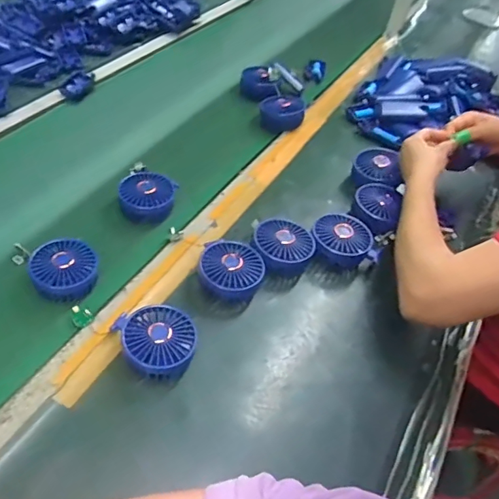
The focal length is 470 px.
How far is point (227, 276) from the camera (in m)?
0.611
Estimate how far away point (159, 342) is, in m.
0.538
